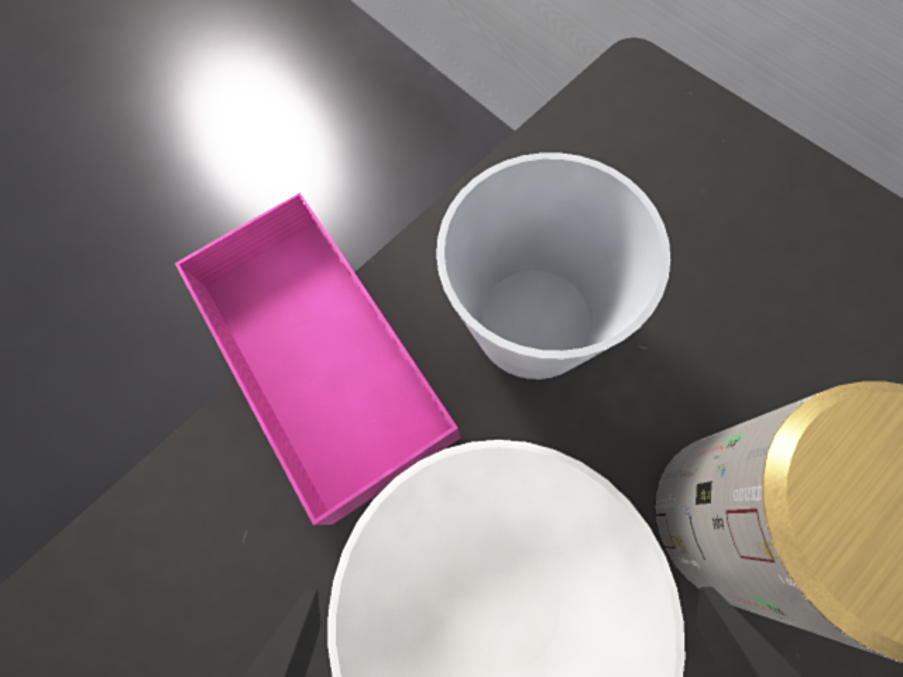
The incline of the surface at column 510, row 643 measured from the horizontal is 0 degrees.
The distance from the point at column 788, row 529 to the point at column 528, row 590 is 4.9 in.
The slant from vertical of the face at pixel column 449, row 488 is 37 degrees.
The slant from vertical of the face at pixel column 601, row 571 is 47 degrees.
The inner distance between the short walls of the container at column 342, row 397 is 5.9 in.
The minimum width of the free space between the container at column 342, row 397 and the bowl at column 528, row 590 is 0.3 in.
